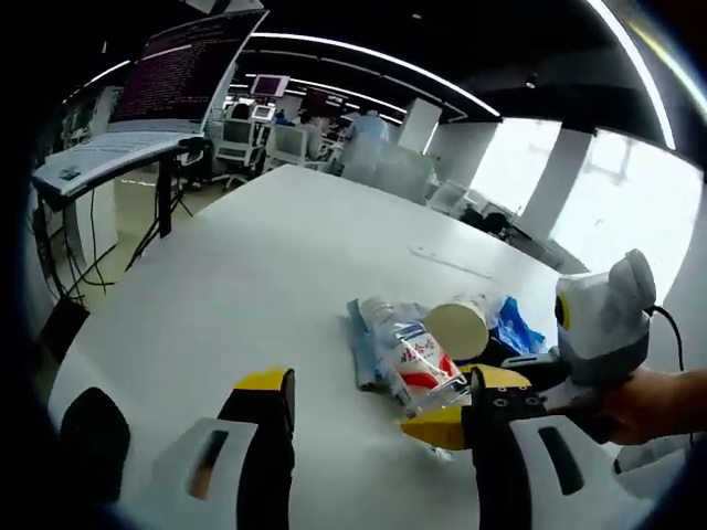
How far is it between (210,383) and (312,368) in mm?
95

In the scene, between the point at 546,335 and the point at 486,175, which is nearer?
the point at 546,335

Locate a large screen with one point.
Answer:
(182, 69)

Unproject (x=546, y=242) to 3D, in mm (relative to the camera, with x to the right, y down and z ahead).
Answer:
(2129, -379, 2344)

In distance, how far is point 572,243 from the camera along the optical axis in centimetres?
200.6

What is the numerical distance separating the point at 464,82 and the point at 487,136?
1.26 m

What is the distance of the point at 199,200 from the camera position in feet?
6.06

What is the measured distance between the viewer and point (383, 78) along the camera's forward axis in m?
3.83

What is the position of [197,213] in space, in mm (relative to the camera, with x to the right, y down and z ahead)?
(-328, -109, 329)

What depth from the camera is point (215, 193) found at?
2099 mm

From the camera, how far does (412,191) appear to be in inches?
45.73

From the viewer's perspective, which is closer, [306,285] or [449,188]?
[306,285]

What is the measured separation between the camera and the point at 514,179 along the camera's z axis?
10.102 ft

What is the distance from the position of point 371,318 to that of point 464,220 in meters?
2.81

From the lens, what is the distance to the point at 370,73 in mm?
3719

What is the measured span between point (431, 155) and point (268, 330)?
6.42 metres

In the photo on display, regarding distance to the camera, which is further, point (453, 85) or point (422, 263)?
point (453, 85)

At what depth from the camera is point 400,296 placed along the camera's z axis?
1.158 feet
